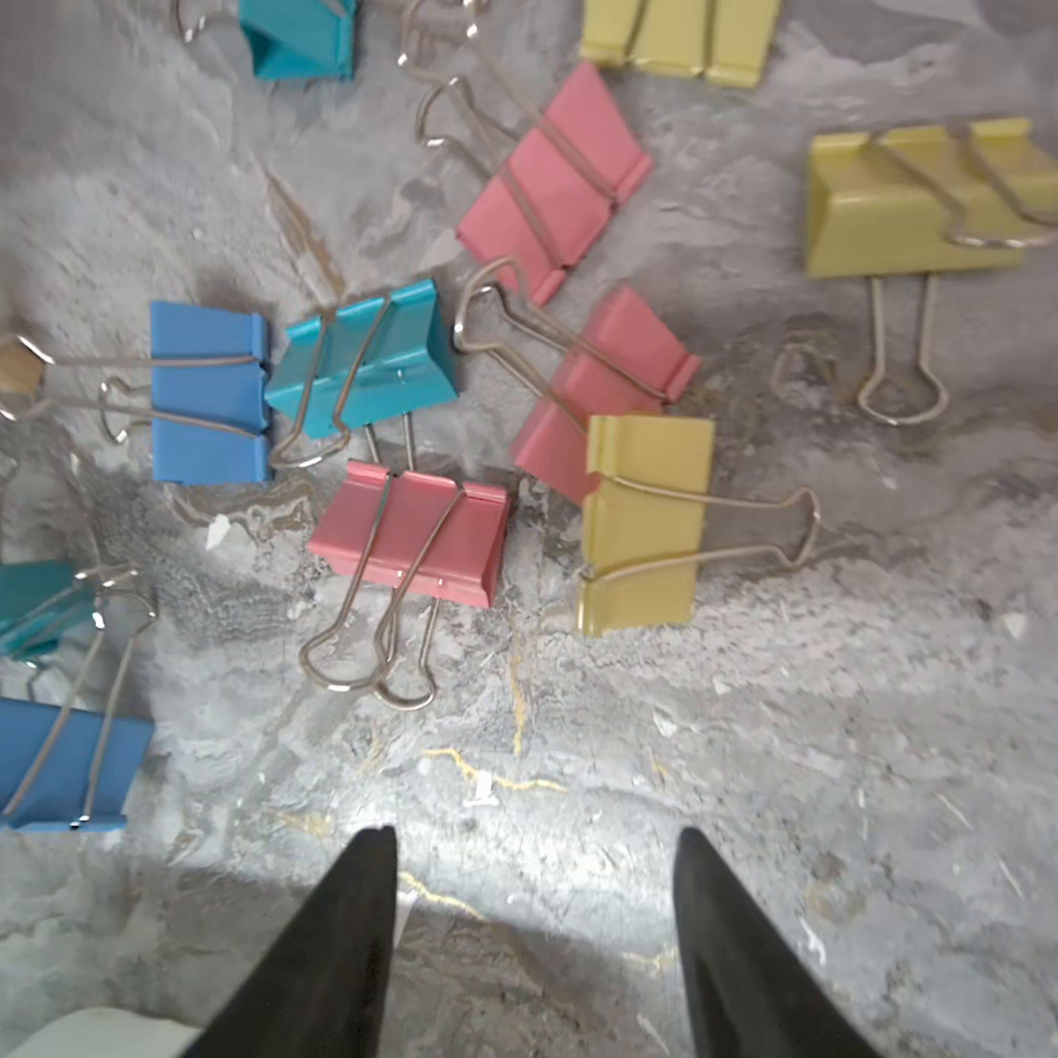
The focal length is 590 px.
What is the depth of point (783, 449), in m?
0.17
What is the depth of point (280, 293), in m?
0.19
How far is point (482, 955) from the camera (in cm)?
18.5
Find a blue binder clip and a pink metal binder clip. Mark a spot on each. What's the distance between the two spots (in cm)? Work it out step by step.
Blue binder clip: at (365, 368), depth: about 16.6 cm
Pink metal binder clip: at (577, 167), depth: about 16.0 cm
Difference in the image plane: about 7.7 cm
Depth difference = 16.6 - 16.0 = 0.6 cm
Distance = sqrt(difference in the image plane^2 + depth difference^2) = sqrt(7.7^2 + 0.6^2) = 7.7 cm
